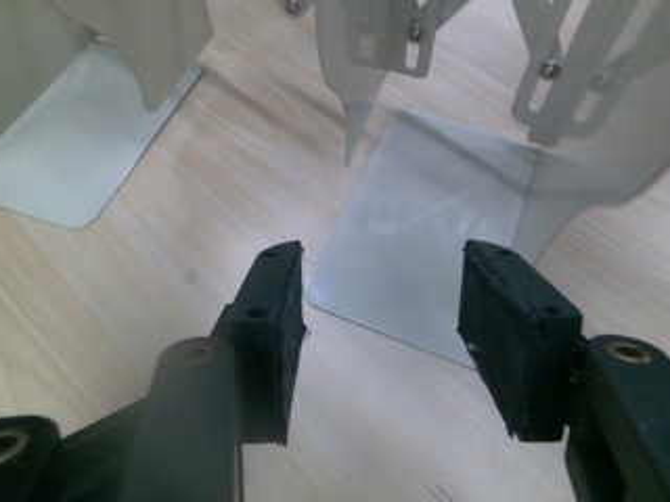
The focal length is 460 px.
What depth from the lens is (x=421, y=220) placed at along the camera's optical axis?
231 mm

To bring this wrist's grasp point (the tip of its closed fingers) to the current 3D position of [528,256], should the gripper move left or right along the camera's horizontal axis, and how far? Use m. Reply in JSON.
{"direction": "right", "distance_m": 0.083}

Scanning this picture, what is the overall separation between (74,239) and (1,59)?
117mm

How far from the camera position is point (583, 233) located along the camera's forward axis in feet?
0.741

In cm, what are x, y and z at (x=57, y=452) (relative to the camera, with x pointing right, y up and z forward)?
(-3.4, -2.5, 5.6)

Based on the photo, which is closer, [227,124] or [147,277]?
[147,277]

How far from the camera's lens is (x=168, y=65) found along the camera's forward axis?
0.831 ft

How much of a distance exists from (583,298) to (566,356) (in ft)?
0.512

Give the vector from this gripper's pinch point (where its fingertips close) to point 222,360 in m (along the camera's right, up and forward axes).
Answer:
(-0.027, -0.010, -0.044)

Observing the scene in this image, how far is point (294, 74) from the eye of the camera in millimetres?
288

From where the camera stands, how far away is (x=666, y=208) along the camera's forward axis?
9.18 inches

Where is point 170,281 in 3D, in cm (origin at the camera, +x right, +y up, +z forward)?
(-7.7, -1.4, 21.6)

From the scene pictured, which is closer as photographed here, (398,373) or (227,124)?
(398,373)

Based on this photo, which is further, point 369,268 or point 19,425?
point 369,268

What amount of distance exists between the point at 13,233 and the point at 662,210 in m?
0.333

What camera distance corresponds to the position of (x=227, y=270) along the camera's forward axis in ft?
0.716

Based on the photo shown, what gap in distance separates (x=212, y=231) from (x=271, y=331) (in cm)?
16.5

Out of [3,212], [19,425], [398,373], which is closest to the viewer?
[19,425]

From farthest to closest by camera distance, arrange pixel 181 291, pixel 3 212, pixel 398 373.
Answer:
1. pixel 3 212
2. pixel 181 291
3. pixel 398 373

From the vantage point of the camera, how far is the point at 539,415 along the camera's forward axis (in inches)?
2.98

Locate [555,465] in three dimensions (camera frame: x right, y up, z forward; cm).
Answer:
(8.5, -8.3, 17.3)

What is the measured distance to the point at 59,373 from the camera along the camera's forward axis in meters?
0.194

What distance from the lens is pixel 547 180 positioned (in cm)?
23.2

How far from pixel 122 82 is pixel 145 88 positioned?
0.196 feet

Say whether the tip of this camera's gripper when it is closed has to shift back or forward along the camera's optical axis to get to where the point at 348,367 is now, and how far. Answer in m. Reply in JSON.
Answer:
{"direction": "forward", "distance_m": 0.082}

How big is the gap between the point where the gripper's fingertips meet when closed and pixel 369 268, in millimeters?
106

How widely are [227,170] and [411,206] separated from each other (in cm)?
10.2
